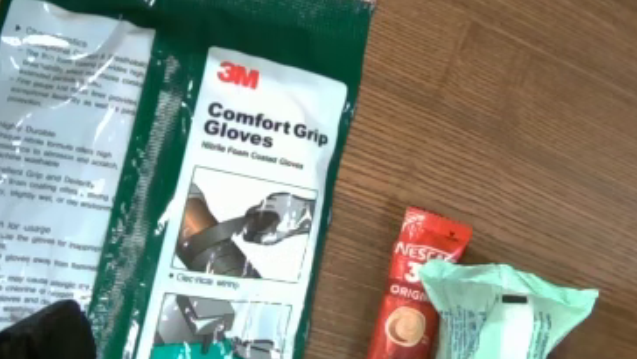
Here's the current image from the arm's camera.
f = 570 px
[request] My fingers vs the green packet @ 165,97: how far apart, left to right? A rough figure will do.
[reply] left: 8 centimeters
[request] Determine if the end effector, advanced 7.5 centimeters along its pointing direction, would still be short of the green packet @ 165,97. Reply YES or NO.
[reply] YES
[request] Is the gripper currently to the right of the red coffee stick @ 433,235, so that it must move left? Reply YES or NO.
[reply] NO
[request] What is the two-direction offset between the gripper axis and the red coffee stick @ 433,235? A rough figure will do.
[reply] right: 2 centimeters, down: 8 centimeters
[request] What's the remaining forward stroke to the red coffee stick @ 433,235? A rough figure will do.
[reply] 14 centimeters
